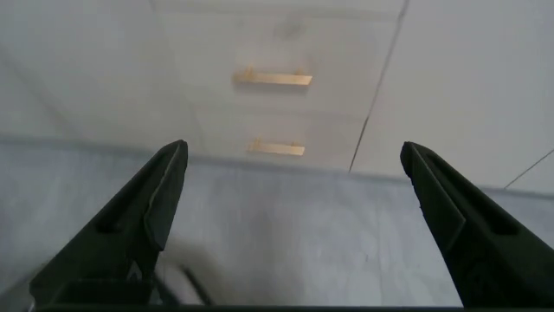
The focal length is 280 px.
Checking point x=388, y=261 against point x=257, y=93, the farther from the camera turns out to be point x=388, y=261.
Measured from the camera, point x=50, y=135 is 0.94m away.
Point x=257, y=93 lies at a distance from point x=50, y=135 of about 0.79m.
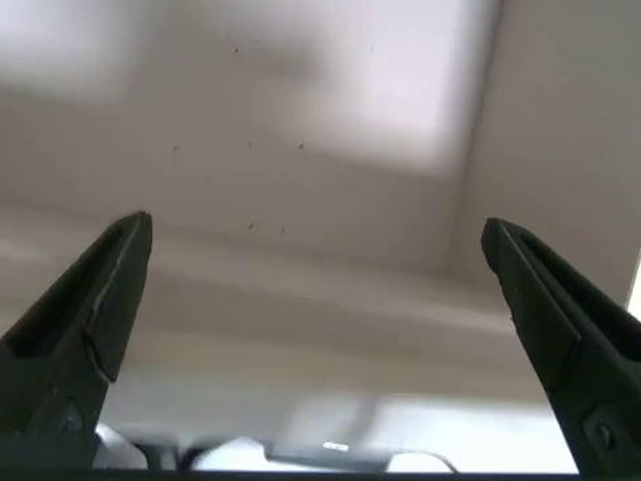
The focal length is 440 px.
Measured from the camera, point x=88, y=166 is 0.26m away.
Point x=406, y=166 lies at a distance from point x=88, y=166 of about 0.21m.
